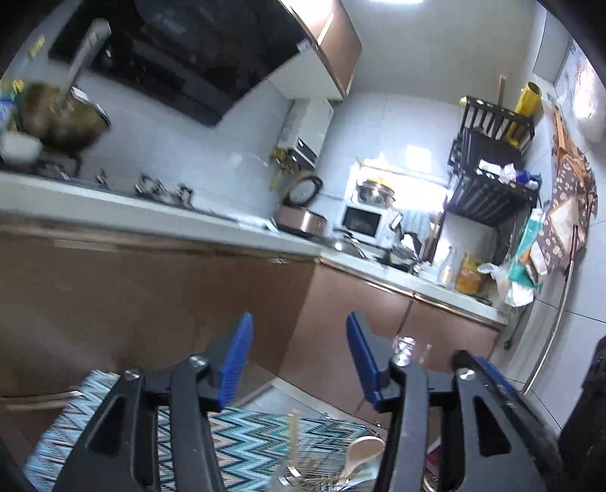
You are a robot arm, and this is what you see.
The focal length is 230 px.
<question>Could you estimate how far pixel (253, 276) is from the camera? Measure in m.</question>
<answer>Around 0.671 m.</answer>
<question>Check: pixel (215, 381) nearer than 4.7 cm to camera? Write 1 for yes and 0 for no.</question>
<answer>0</answer>
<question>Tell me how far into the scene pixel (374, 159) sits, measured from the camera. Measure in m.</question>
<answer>About 1.523 m.</answer>
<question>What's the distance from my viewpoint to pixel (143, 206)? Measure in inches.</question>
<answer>12.6 in or so.</answer>
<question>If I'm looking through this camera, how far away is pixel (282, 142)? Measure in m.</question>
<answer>Its depth is about 1.337 m.</answer>
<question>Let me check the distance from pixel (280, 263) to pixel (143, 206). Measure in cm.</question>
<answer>Roughly 51.1 cm in a straight line.</answer>
